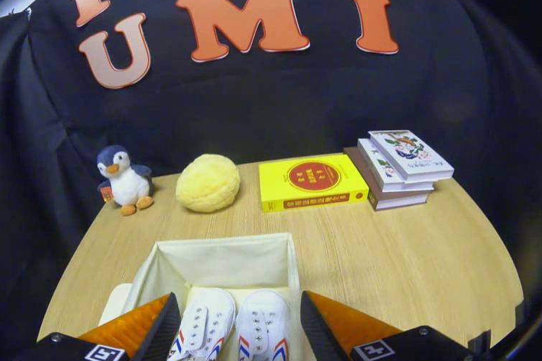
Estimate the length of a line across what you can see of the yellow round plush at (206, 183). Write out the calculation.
True size: about 15.3 cm
Edges: (177, 181), (240, 186)
Size in the image = sqrt((240 - 177)^2 + (186 - 181)^2) = 63 px
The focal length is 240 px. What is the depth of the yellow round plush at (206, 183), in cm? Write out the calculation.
Distance from the camera = focal length * true size / size in the image = 240 * 15.3 / 63 = 58.3 cm
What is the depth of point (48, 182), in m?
0.770
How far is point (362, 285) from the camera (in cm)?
34.7
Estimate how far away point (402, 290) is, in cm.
31.1
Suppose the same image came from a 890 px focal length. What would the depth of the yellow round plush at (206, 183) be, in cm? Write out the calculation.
Distance from the camera = focal length * true size / size in the image = 890 * 15.3 / 63 = 216.1 cm
